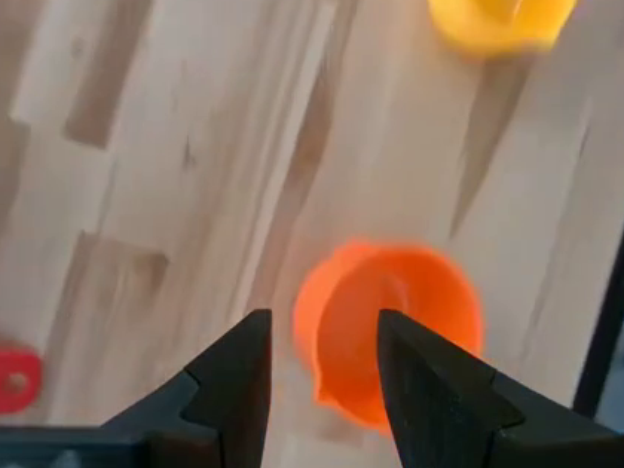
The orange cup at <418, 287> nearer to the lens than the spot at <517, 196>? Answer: yes
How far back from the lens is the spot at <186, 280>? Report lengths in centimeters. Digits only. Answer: 24.1
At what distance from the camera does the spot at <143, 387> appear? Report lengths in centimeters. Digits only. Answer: 23.6
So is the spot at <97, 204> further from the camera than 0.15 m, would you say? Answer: yes
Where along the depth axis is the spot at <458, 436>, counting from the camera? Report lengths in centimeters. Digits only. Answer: 6.9
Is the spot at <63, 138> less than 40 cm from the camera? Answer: yes
